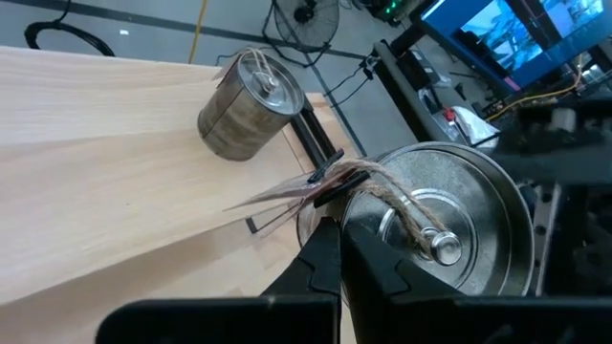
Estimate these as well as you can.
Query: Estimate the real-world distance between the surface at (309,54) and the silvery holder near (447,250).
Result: 2749 millimetres.
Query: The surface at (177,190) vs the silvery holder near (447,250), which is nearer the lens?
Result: The silvery holder near (447,250).
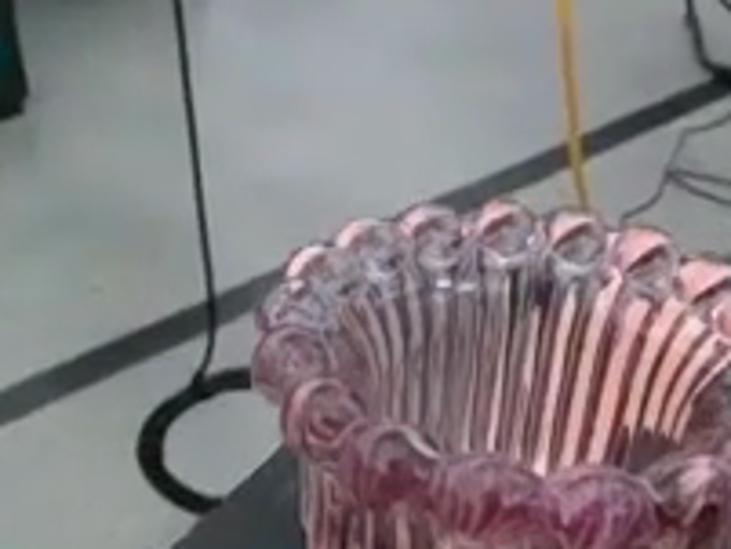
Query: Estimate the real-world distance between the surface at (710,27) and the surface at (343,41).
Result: 817 millimetres.
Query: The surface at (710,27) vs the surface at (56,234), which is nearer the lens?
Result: The surface at (56,234).
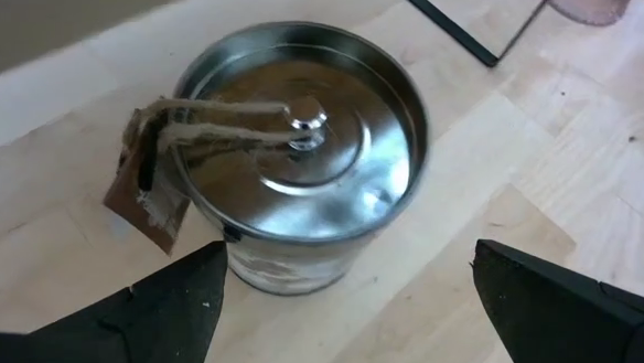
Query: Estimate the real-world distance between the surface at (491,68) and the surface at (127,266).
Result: 251 millimetres.
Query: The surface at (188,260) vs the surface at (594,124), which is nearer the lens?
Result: The surface at (188,260).
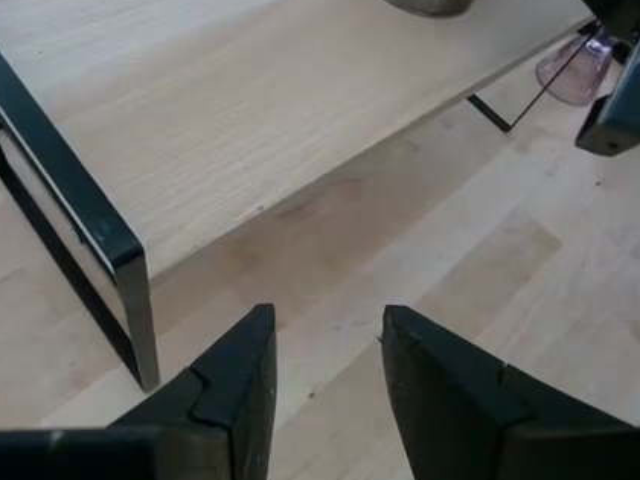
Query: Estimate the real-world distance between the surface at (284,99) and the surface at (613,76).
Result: 500 millimetres.
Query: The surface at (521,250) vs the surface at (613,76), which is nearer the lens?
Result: The surface at (521,250).
